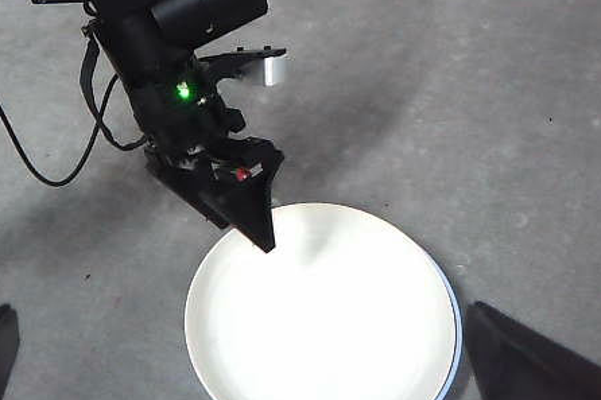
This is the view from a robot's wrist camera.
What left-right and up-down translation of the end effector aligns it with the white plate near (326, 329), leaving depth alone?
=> The offset is 2.7 inches to the right and 8.5 inches down.
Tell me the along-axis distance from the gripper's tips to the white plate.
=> Around 11.9 inches forward.
